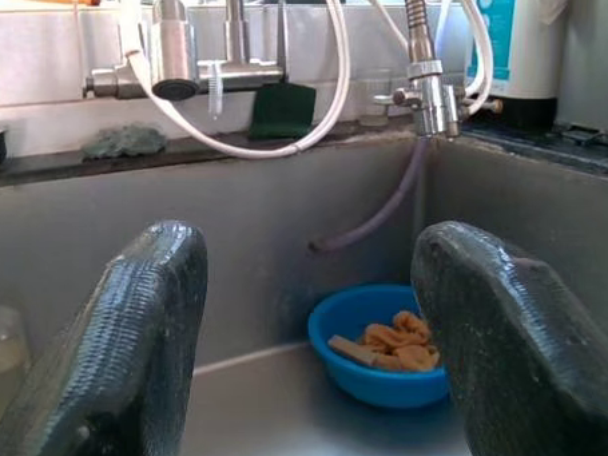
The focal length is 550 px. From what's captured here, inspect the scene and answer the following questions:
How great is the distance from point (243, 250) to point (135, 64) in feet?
0.659

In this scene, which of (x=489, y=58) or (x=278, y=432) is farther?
(x=278, y=432)

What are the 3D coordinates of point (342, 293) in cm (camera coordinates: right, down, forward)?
(4.1, 7.0, 57.8)

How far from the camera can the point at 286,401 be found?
515mm

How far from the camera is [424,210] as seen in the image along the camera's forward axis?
58.9 cm

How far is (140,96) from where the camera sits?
17.61 inches

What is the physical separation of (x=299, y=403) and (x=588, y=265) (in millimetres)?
278

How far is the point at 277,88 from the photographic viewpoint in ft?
1.774

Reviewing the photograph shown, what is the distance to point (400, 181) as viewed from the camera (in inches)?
22.85

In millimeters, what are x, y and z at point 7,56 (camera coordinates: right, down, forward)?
(-257, -148, 438)

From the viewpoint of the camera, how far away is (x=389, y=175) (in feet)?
1.881

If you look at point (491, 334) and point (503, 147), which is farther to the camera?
point (503, 147)

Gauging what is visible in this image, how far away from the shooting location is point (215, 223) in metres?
0.501

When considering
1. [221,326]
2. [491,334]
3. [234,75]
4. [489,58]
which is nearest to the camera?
[491,334]

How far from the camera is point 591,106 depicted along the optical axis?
0.474m

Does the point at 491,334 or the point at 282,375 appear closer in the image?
the point at 491,334

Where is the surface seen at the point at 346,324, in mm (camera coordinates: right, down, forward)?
(44, 100, 566)

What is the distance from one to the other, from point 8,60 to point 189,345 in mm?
455

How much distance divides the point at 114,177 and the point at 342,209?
0.234m

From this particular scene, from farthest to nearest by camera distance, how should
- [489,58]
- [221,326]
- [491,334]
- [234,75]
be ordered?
[221,326] > [234,75] > [489,58] > [491,334]

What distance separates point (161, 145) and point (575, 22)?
389 mm

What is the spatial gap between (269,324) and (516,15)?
39.5cm

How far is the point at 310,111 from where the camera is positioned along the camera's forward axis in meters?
0.551
